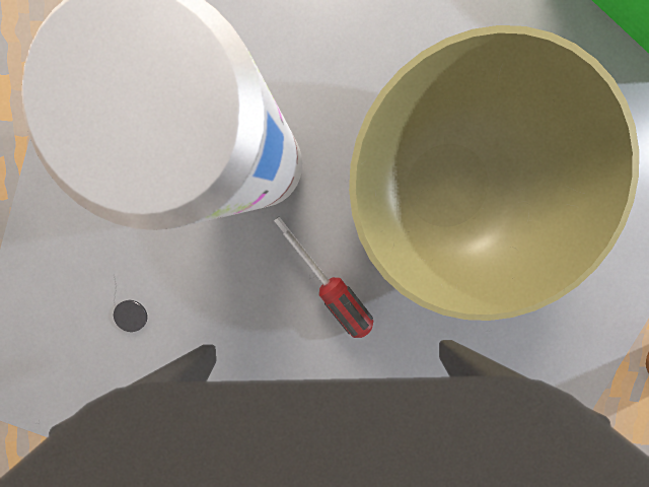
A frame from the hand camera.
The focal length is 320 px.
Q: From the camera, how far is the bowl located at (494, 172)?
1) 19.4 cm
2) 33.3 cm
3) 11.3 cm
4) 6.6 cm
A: 1) 19.4 cm
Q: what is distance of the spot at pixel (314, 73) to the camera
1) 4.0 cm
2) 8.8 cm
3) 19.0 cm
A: 3) 19.0 cm
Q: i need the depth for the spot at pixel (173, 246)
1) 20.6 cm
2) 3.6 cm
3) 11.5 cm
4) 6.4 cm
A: 1) 20.6 cm
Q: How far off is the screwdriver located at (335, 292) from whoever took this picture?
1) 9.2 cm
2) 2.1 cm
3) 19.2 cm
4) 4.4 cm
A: 3) 19.2 cm
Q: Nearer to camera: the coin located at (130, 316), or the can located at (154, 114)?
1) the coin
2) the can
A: 2) the can
